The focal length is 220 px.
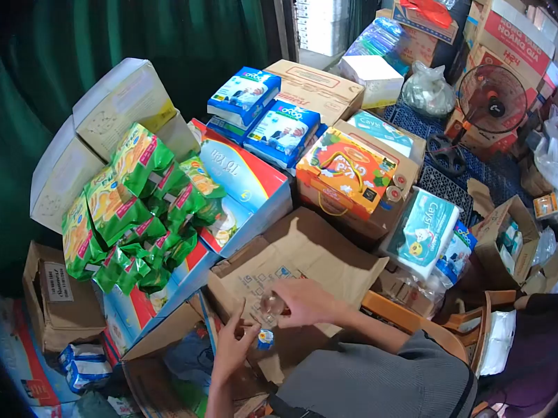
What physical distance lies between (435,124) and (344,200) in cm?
152.8

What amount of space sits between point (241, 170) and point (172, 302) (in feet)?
1.454

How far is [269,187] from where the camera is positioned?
59.4 cm

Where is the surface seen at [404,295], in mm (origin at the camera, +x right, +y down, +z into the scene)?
(454, 319, 639)

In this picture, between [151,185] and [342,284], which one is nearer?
[151,185]

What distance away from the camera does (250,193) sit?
596mm

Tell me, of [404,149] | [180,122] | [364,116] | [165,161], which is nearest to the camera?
[165,161]

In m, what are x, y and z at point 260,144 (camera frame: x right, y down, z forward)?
(-0.061, -0.203, 0.658)

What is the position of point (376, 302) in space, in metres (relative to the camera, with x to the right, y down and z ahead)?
(0.252, 0.246, 0.480)

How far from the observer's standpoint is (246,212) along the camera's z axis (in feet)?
1.879

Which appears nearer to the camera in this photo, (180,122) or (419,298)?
(180,122)

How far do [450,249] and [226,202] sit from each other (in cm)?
76.0

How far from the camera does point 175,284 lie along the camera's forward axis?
0.517m

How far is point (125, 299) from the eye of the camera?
512mm

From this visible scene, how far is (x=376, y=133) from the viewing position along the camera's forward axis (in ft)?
2.470

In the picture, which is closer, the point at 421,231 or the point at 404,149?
the point at 421,231

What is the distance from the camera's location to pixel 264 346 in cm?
40.1

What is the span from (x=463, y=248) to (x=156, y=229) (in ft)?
3.026

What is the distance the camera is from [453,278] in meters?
0.530

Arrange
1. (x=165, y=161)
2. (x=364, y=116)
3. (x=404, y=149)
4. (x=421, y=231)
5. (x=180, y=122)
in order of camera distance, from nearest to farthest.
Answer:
(x=165, y=161), (x=180, y=122), (x=421, y=231), (x=404, y=149), (x=364, y=116)

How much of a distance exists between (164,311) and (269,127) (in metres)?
0.652

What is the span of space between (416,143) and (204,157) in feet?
3.117

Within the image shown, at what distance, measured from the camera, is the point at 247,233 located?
1.962 feet
